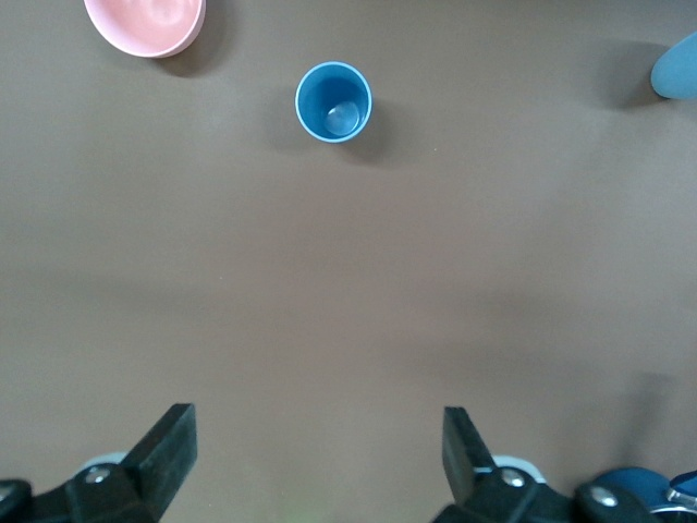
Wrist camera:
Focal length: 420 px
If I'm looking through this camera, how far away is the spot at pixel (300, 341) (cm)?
The camera is 60.4 cm from the spot at pixel (300, 341).
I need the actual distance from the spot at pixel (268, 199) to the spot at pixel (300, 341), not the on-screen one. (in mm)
I get 204 mm.
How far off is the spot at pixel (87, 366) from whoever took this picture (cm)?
It's 63.0 cm away.
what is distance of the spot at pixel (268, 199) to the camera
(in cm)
56.3 cm, roughly.
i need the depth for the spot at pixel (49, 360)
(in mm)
Roughly 630 mm.
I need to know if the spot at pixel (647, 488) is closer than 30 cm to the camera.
No.
